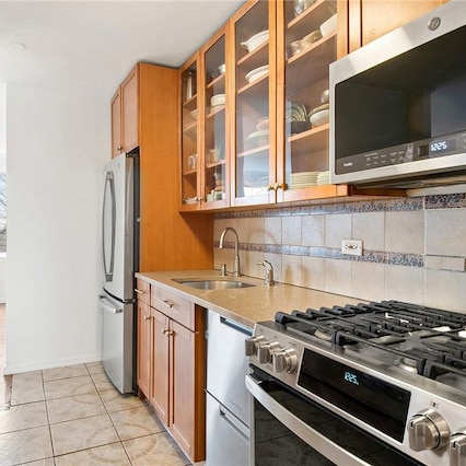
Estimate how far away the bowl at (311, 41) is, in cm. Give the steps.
Opposite edges: (300, 46), (320, 31)
True span ~ 10.1 cm
Span in pixels = sqrt((320 - 300)**2 + (46 - 31)**2) = 25 px
Focal length ~ 390 px
Distance = focal length * true span / span in pixels = 390 * 10.1 / 25 = 157.6 cm
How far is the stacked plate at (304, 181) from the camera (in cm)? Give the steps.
Opposite edges: (287, 181), (317, 179)
True span ~ 13.0 cm
Span in pixels = sqrt((317 - 287)**2 + (181 - 179)**2) = 30 px
Distance = focal length * true span / span in pixels = 390 * 13.0 / 30 = 169.0 cm
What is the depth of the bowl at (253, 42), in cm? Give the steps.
Opposite edges: (244, 47), (268, 31)
True span ~ 14.7 cm
Span in pixels = sqrt((268 - 244)**2 + (47 - 31)**2) = 29 px
Distance = focal length * true span / span in pixels = 390 * 14.7 / 29 = 197.7 cm
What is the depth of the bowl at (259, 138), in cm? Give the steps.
Opposite edges: (246, 138), (268, 138)
True span ~ 11.3 cm
Span in pixels = 268 - 246 = 22 px
Distance = focal length * true span / span in pixels = 390 * 11.3 / 22 = 200.3 cm
